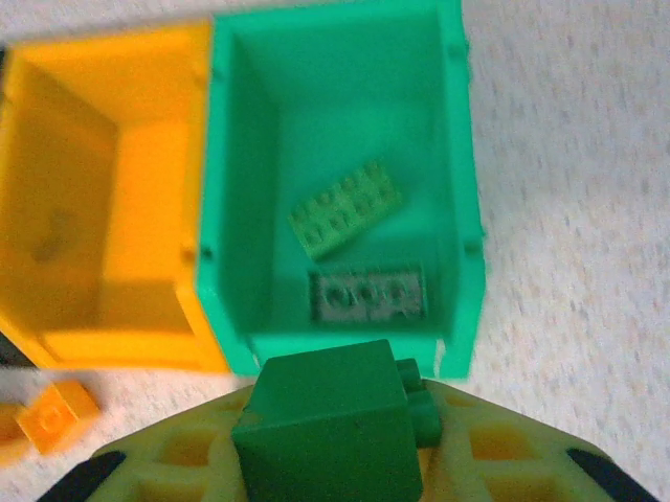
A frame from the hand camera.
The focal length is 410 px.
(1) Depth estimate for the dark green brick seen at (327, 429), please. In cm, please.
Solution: Depth: 6.7 cm.
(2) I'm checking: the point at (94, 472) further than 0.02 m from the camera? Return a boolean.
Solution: True
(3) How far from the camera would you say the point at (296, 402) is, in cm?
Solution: 7.2 cm from the camera.
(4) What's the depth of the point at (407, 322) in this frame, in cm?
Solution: Somewhere near 21.5 cm.
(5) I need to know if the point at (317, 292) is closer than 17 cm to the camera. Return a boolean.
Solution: False
